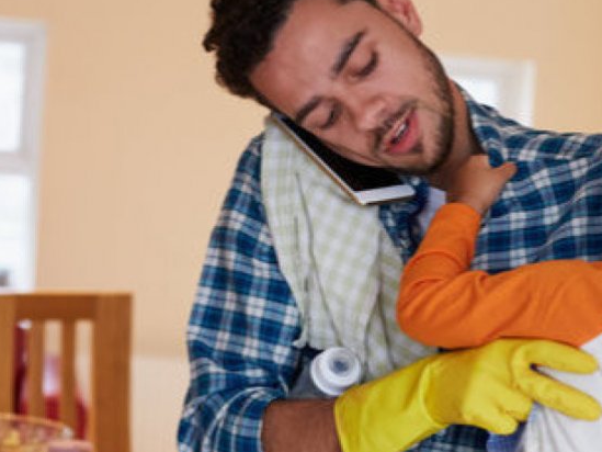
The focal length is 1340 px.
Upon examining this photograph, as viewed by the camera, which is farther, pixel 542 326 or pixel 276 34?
pixel 276 34

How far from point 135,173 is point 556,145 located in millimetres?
4543

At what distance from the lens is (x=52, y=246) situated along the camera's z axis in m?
5.84

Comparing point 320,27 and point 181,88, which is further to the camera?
point 181,88

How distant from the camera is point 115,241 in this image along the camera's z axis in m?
5.88

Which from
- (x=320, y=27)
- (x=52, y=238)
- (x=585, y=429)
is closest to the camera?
(x=585, y=429)

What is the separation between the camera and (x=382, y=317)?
1.47 metres

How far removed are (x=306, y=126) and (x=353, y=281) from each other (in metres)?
0.18

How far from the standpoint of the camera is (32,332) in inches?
109

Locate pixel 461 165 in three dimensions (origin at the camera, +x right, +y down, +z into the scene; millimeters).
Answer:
(183, -70, 1526)

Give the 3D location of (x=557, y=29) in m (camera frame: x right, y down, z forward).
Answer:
(1.18, -0.90, 6.10)

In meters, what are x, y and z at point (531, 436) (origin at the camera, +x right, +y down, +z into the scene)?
(0.21, 0.19, 1.24)

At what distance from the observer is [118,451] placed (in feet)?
9.33

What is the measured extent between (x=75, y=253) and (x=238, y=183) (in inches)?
176

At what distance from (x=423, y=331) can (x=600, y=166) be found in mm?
304

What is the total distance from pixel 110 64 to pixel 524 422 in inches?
187

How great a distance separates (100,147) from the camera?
5859 millimetres

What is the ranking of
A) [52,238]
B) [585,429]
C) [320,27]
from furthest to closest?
[52,238], [320,27], [585,429]

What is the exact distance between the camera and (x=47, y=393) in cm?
521

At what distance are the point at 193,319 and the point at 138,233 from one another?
14.8 feet

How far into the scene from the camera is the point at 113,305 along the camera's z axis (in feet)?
9.35

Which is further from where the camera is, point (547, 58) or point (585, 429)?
point (547, 58)

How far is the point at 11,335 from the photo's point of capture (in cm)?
267
